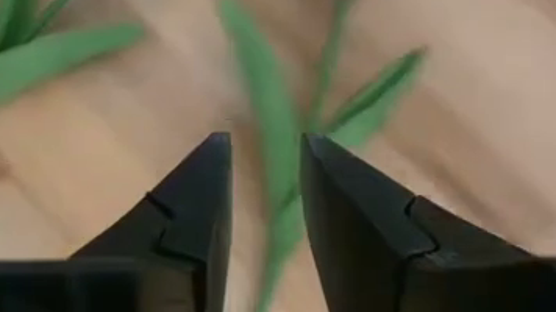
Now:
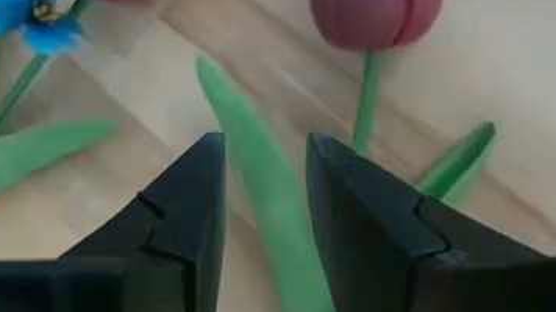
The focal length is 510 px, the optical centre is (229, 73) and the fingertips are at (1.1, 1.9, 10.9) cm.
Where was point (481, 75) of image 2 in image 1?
[417, 13]
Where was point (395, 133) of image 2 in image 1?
[354, 52]
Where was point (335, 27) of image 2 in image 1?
out of view
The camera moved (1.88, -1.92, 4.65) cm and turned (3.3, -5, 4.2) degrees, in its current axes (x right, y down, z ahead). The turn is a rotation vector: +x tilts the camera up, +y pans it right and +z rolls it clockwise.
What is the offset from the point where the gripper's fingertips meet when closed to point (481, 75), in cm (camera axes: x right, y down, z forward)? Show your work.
Match in image 1: (417, 13)
Lens distortion: small
With the camera's turn undone = (417, 13) rotated by (-3.3, 5, -4.2) degrees = (464, 25)
Shift in y = 25 - 75 = -50 px
Pixels from centre = 25 - 73 = -48 px
Depth = (focal length × move down - pixels from centre × move ahead) / shift = (510 × (-1.92) - (-48) × 4.65) / (-50) = (-979.2 - (-223.2)) / (-50) = -756 / (-50) = 15.1 cm
Right of the camera = (x - centre x) × depth / focal length = (481 - 229) × 15.1 / 510 = 7.5 cm
Down from the camera = (y - centre y) × depth / focal length = (75 - 73) × 15.1 / 510 = 0.1 cm
Offset = (right, down, depth) - fingertips = (7.5, 0.1, 15.1) - (1.1, 1.9, 10.9) = (6.4, -1.8, 4.2) cm
Between the fingers? no
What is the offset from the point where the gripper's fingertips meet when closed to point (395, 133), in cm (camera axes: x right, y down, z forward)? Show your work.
Match in image 1: (354, 52)
Lens distortion: small
With the camera's turn undone = (354, 52) rotated by (-3.3, 5, -4.2) degrees = (401, 70)
Shift in y = 70 - 133 = -63 px
Pixels from centre = 70 - 73 = -3 px
Depth = (focal length × move down - pixels from centre × move ahead) / shift = (510 × (-1.92) - (-3) × 4.65) / (-63) = (-979.2 - (-13.95)) / (-63) = -965.25 / (-63) = 15.3 cm
Right of the camera = (x - centre x) × depth / focal length = (395 - 229) × 15.3 / 510 = 5.0 cm
Down from the camera = (y - centre y) × depth / focal length = (133 - 73) × 15.3 / 510 = 1.8 cm
Offset = (right, down, depth) - fingertips = (5.0, 1.8, 15.3) - (1.1, 1.9, 10.9) = (3.9, -0.1, 4.4) cm
Between the fingers? no
